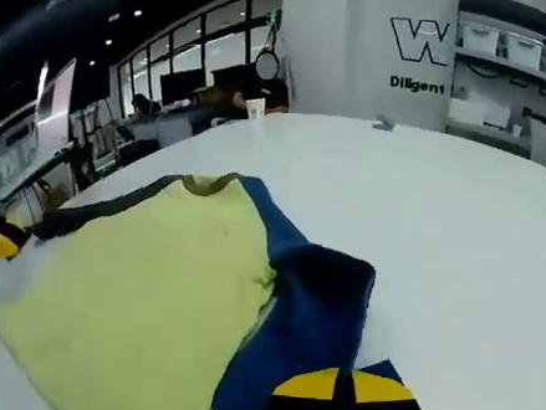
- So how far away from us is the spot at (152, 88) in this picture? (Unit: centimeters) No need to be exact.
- The depth is 468 cm.
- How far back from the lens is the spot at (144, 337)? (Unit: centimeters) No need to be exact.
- Somewhere near 17 cm.
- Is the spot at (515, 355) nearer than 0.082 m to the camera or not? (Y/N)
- N
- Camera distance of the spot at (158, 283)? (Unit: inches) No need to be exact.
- 9 in.
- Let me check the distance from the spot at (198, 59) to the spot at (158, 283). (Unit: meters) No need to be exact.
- roughly 4.61 m
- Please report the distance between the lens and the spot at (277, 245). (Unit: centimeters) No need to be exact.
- About 24 cm from the camera.
